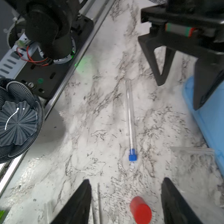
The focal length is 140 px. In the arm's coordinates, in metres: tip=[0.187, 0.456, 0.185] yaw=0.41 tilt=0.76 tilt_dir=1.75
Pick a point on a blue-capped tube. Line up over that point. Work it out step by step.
Blue-capped tube: at (130, 120)
Going straight down, the gripper lands at: (104, 163)
Gap right in the image ≈ 0.051 m
Gap up in the image ≈ 0.078 m
Image right, in the arm's axes = (cos(yaw), sin(yaw)) = (cos(0.41), sin(0.41)) = (0.917, 0.399)
Image up, in the arm's axes = (-sin(yaw), cos(yaw)) = (-0.399, 0.917)
Move = gap right × image right + gap up × image up = 0.051 × (0.917, 0.399) + 0.078 × (-0.399, 0.917) = (0.016, 0.092) m
Goal = tip + move = (0.187, 0.456) + (0.016, 0.092) = (0.203, 0.548) m
Length of the move = √(0.016² + 0.092²) = 0.093 m
Lined up before moving (within 0.02 m)? 0.093 ≥ 0.02, so no
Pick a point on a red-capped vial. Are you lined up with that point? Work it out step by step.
Red-capped vial: at (140, 211)
Going straight down, the gripper lands at: (104, 163)
Gap right in the image ≈ 0.057 m
Gap up in the image ≈ -0.065 m
Image right, in the arm's axes = (cos(yaw), sin(yaw)) = (cos(0.41), sin(0.41)) = (0.917, 0.399)
Image up, in the arm's axes = (-sin(yaw), cos(yaw)) = (-0.399, 0.917)
Move = gap right × image right + gap up × image up = 0.057 × (0.917, 0.399) + (-0.065) × (-0.399, 0.917) = (0.078, -0.037) m
Goal = tip + move = (0.187, 0.456) + (0.078, -0.037) = (0.265, 0.419) m
Length of the move = √(0.078² + (-0.037)²) = 0.086 m
Lined up (within 0.02 m)? 0.086 ≥ 0.02, so no
